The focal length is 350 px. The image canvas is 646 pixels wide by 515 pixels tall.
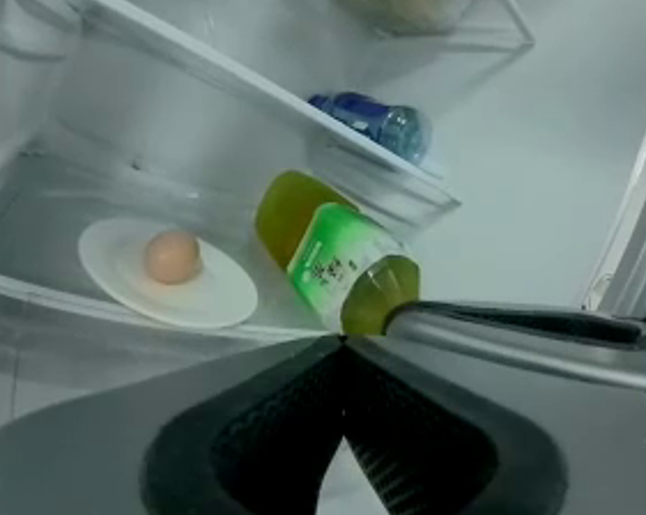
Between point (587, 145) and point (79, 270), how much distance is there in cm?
43.2

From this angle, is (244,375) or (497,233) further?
(497,233)

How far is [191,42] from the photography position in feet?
0.510

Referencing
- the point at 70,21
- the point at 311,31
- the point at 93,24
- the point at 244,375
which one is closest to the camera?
the point at 244,375

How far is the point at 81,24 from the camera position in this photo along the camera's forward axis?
0.292 metres

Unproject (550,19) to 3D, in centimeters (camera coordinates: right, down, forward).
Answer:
(25.2, -24.8, 27.4)

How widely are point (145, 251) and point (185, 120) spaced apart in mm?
244

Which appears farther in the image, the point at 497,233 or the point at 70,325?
the point at 497,233

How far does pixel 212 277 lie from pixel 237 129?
0.813 ft

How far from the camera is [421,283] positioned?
0.376m

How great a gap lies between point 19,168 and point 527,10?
593 mm

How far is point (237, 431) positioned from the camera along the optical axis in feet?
0.231

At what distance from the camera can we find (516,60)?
0.307m

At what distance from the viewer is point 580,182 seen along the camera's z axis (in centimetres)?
25.9

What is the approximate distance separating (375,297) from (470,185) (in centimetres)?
16.3

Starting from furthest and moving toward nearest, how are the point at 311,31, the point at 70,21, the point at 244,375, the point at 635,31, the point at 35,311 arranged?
the point at 311,31
the point at 70,21
the point at 635,31
the point at 35,311
the point at 244,375

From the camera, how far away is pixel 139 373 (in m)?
0.216

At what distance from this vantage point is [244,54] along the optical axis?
0.412 m

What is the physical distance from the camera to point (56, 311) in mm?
184

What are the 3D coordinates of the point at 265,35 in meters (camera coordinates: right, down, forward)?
(-0.084, -0.301, 0.410)

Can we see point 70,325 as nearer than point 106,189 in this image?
Yes

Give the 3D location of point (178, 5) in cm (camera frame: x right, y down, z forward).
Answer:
(-18.8, -30.1, 34.0)

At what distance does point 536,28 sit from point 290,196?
1.170ft
